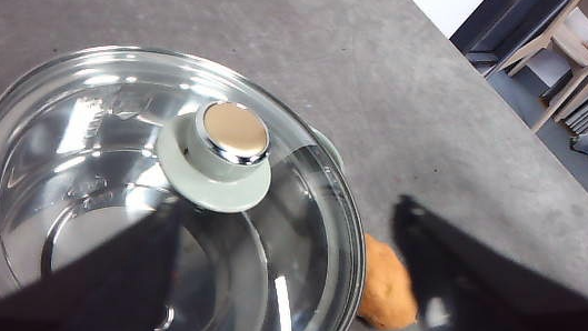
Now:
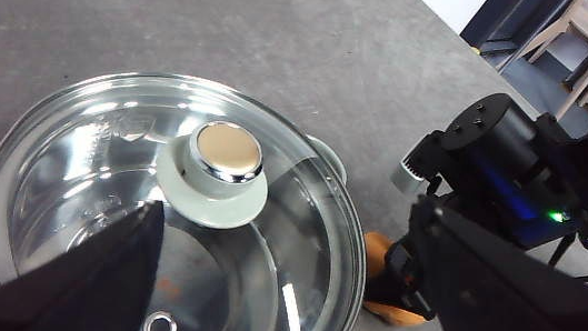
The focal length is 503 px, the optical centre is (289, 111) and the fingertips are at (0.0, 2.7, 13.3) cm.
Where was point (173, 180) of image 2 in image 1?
[175, 159]
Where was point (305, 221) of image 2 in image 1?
[299, 214]
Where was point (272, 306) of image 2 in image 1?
[262, 299]
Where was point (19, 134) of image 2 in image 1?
[10, 101]
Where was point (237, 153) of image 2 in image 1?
[244, 134]
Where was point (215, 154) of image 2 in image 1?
[222, 133]
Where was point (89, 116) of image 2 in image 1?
[87, 87]
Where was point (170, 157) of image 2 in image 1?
[172, 135]
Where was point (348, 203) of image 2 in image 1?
[347, 195]
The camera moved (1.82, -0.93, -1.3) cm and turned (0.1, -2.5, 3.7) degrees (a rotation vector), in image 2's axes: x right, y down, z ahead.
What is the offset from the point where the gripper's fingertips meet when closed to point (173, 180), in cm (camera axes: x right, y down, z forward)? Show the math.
Match in image 1: (175, 159)
Lens distortion: small
Corrected for the turn = (175, 159) rotated by (-0.1, 2.5, -3.7) degrees = (201, 166)
Parallax in x = 201 - 173 = 28 px
Pixels from centre = 201 - 289 = -88 px
Depth = (focal length · move right - pixels from centre · move ahead) / parallax = (503 · 1.82 - (-88) · (-1.3)) / 28 = (915.46 - 114.4) / 28 = 801.06 / 28 = 28.6 cm
Right of the camera = (x - centre x) · depth / focal length = (173 - 289) · 28.6 / 503 = -6.6 cm
Down from the camera = (y - centre y) · depth / focal length = (180 - 111) · 28.6 / 503 = 3.9 cm
From the fingertips = (right, down, depth) - fingertips = (-6.6, 3.9, 28.6) - (0.0, 2.7, 13.3) = (-6.6, 1.2, 15.3) cm
Between the fingers? no
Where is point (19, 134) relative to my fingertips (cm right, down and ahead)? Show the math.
Match in image 1: (10, 101)
Lens distortion: small
Corrected for the turn = (10, 101) rotated by (-0.1, 2.5, -3.7) degrees = (38, 119)
Parallax in x = 38 - 19 = 19 px
Pixels from centre = 38 - 289 = -251 px
Depth = (focal length · move right - pixels from centre · move ahead) / parallax = (503 · 1.82 - (-251) · (-1.3)) / 19 = (915.46 - 326.3) / 19 = 589.16 / 19 = 31.0 cm
Right of the camera = (x - centre x) · depth / focal length = (19 - 289) · 31.0 / 503 = -16.6 cm
Down from the camera = (y - centre y) · depth / focal length = (134 - 111) · 31.0 / 503 = 1.4 cm
From the fingertips = (right, down, depth) - fingertips = (-16.6, 1.4, 31.0) - (0.0, 2.7, 13.3) = (-16.6, -1.3, 17.7) cm
Between the fingers? no
